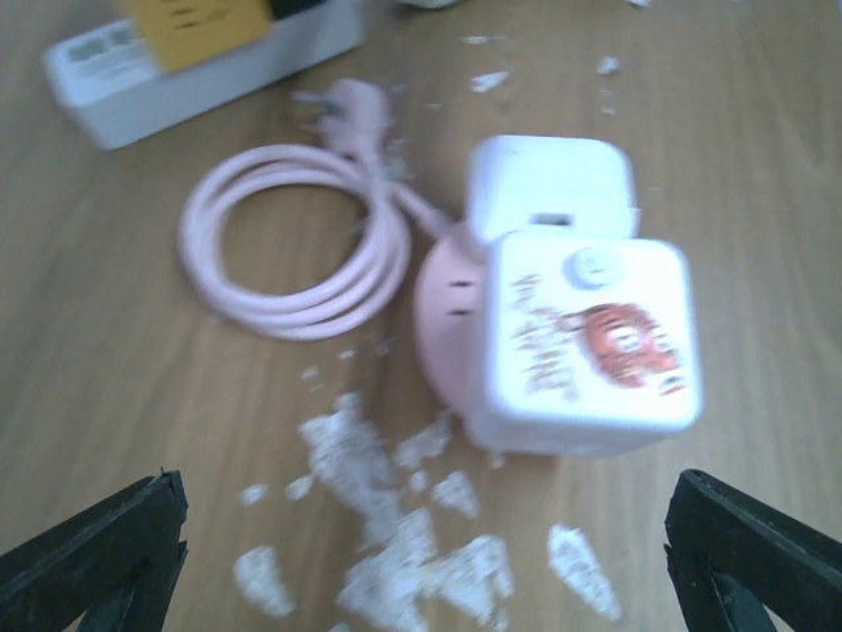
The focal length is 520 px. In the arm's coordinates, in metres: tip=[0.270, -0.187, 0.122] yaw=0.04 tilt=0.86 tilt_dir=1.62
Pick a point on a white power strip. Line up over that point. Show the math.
White power strip: at (107, 78)
Going straight down, the gripper lands at: (427, 529)
Offset right in the picture ≈ -0.157 m
Offset up in the picture ≈ 0.207 m
Picture right, in the arm's axes = (cos(yaw), sin(yaw)) = (cos(0.04), sin(0.04)) = (0.999, 0.040)
Picture up, in the arm's axes = (-sin(yaw), cos(yaw)) = (-0.040, 0.999)
Move = offset right × picture right + offset up × picture up = -0.157 × (0.999, 0.040) + 0.207 × (-0.040, 0.999) = (-0.165, 0.201) m
New position = tip + move = (0.270, -0.187) + (-0.165, 0.201) = (0.105, 0.014) m
Distance to move = √((-0.165)² + 0.201²) = 0.260 m
Lined up already (within 0.02 m)? 0.260 ≥ 0.02, so no
